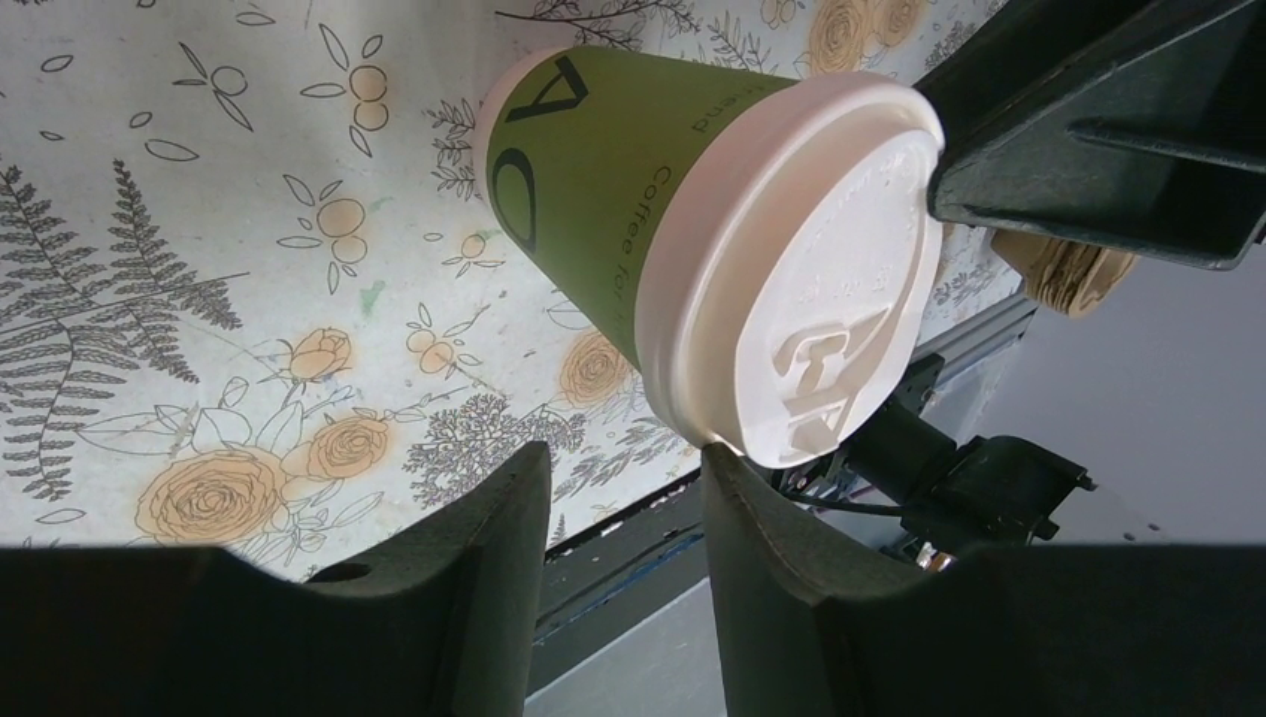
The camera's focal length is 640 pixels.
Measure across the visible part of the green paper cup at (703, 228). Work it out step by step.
True size ≈ 8.2 cm
Opposite edges: (684, 436), (719, 67)
Apparent size = √((719 − 684)² + (436 − 67)²) = 371 px
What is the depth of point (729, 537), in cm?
10.1
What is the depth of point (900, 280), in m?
0.146
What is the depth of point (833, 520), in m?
0.579
